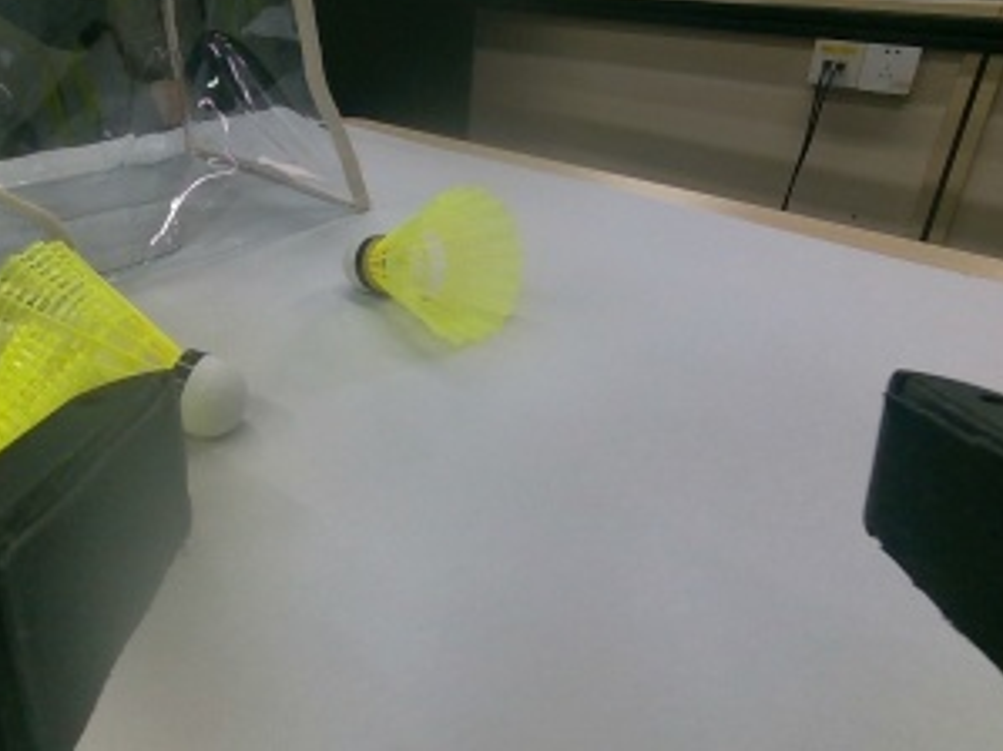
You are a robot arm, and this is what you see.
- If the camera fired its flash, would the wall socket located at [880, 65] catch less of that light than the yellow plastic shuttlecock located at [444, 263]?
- Yes
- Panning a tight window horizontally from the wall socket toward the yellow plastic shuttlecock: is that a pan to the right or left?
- Left
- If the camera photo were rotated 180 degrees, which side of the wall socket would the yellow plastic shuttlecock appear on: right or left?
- Right
